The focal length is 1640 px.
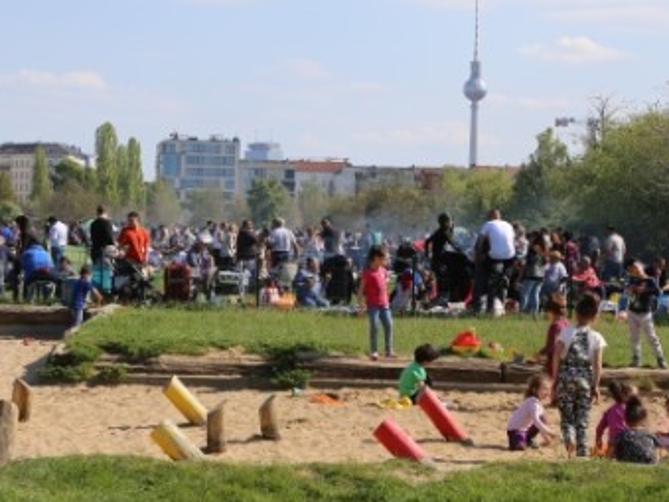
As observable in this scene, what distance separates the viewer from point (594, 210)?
193 ft

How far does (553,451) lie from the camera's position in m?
15.4

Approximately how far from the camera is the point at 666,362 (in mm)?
19710

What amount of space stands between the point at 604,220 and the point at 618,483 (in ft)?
148

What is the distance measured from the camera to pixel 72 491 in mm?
11258

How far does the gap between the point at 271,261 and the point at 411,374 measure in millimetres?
12388

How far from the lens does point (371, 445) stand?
15663 millimetres

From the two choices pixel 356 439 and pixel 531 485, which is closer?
pixel 531 485

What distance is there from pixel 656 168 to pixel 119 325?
34885mm

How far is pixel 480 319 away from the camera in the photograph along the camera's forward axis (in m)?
24.8

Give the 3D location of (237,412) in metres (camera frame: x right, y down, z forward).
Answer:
(-1.05, 1.74, 17.77)

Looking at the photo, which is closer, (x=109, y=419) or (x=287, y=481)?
(x=287, y=481)

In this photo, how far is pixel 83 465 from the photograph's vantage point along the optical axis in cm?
1203

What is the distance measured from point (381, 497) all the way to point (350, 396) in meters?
7.90

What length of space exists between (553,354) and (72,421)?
17.1 ft

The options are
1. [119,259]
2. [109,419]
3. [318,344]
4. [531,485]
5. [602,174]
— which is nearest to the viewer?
[531,485]

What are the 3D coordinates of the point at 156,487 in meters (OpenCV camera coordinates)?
(-1.25, 1.65, 11.48)

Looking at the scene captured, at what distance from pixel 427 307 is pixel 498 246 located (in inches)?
74.0

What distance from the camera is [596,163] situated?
206 feet

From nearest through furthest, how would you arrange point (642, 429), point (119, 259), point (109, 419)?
point (642, 429) → point (109, 419) → point (119, 259)

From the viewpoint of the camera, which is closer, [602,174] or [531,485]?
[531,485]

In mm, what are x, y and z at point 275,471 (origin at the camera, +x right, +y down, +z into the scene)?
(-430, 1600, 11931)

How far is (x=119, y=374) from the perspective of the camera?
1981 cm
